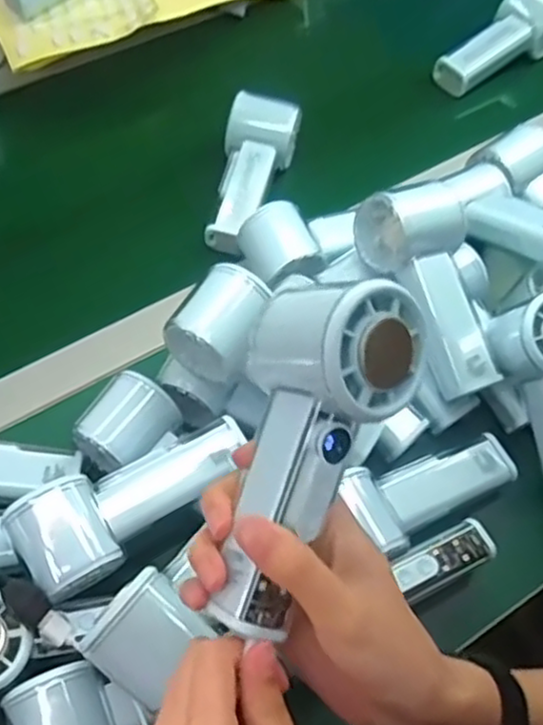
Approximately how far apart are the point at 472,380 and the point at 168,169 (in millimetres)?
572

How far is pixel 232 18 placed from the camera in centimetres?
80.3

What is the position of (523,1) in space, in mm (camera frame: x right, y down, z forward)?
(266, -382, 790)

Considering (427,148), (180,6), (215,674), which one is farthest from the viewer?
(427,148)

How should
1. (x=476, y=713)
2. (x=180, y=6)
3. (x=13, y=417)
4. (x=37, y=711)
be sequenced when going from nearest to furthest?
1. (x=476, y=713)
2. (x=37, y=711)
3. (x=13, y=417)
4. (x=180, y=6)

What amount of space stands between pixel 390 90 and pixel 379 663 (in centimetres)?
100.6

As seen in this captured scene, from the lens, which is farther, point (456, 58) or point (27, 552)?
point (456, 58)

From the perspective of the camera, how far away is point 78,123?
2.780ft

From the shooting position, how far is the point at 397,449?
1.629ft

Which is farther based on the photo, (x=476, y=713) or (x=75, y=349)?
(x=75, y=349)

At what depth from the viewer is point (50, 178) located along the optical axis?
87.2 centimetres

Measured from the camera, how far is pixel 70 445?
462mm

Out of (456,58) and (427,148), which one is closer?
(456,58)

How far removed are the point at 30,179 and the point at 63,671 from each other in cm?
66.3

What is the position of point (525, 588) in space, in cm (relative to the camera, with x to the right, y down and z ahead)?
(18.8, 16.8, 52.0)

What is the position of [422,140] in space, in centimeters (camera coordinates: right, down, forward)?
(23.5, -34.6, 113.9)

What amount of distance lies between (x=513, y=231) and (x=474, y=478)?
19.0 centimetres

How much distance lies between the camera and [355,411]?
0.278m

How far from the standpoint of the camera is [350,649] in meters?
0.263

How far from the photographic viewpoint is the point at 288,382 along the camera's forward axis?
11.73 inches

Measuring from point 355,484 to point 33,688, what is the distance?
226 millimetres

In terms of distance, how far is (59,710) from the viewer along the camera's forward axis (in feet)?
1.151

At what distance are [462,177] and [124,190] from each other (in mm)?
460
